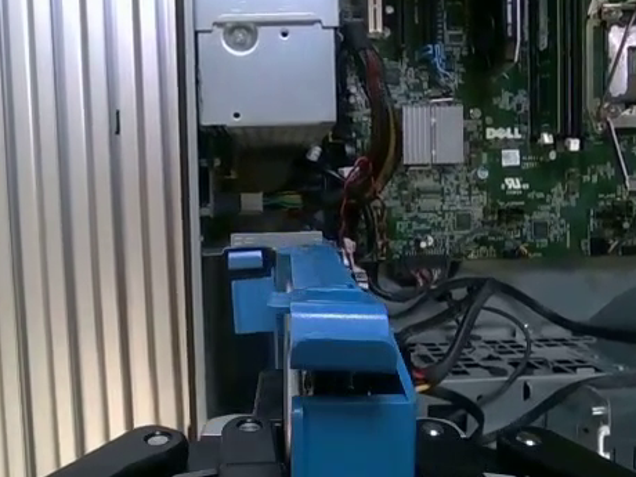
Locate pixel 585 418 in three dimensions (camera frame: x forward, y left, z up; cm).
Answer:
(29.7, -13.9, -9.4)

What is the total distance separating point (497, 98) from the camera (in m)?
0.405

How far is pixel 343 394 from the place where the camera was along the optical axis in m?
0.101

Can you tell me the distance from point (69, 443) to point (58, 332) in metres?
0.086

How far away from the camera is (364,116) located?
0.394 m

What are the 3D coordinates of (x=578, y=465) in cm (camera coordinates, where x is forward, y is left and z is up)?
(10.1, -4.6, -4.0)

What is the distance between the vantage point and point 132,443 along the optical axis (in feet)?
0.334

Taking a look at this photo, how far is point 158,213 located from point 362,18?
206mm

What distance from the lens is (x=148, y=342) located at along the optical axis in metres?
0.411

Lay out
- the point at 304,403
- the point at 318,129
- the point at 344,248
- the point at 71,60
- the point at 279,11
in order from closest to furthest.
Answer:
the point at 304,403 < the point at 279,11 < the point at 318,129 < the point at 344,248 < the point at 71,60

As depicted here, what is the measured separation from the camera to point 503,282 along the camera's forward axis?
1.405 feet

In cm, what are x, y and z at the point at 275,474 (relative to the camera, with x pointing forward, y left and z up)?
(9.4, 0.7, -4.1)

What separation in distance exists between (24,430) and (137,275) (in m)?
0.147

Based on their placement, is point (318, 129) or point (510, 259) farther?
point (510, 259)

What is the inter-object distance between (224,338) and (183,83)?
0.415 ft

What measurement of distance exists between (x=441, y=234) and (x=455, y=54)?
0.426ft

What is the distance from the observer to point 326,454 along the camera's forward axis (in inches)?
3.79

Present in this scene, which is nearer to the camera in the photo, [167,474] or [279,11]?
[167,474]

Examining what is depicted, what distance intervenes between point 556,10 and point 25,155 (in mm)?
397

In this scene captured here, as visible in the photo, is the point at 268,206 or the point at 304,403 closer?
the point at 304,403

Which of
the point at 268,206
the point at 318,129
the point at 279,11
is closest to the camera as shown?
the point at 279,11

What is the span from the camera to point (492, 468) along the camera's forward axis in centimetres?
11.1

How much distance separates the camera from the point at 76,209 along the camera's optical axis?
1.308ft
